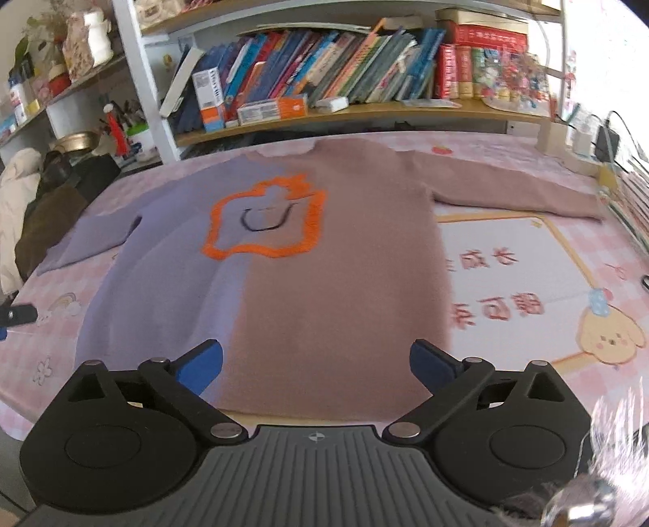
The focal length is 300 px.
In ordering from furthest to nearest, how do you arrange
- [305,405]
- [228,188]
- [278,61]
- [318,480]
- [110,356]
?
[278,61] → [228,188] → [110,356] → [305,405] → [318,480]

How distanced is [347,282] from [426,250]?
0.084 meters

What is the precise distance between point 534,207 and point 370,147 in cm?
26.6

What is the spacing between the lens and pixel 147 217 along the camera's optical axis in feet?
1.271

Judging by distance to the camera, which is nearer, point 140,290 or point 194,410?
point 194,410

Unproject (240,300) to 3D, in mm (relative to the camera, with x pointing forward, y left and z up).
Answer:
(260, 64, -27)

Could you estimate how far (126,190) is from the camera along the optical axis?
1.819 ft

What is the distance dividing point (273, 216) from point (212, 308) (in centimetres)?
14.1

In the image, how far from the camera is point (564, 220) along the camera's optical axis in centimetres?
29.1

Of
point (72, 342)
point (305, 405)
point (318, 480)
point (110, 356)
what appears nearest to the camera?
point (318, 480)

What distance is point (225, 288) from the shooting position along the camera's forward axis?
0.272 metres

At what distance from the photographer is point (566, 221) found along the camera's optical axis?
28.9cm

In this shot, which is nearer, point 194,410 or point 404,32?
point 194,410

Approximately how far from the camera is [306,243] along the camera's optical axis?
30.6 centimetres

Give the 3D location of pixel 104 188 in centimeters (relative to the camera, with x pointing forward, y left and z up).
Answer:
(61.3, 52.6, 20.6)

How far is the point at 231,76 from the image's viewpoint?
1.832 feet

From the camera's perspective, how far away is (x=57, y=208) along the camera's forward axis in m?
0.458

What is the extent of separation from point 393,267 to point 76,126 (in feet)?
3.374

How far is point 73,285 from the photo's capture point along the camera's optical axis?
0.336m

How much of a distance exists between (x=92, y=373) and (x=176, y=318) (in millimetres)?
194

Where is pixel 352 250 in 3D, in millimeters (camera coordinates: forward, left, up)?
(290, -37, 19)

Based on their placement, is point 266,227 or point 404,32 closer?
point 266,227

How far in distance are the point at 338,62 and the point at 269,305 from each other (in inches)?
22.40
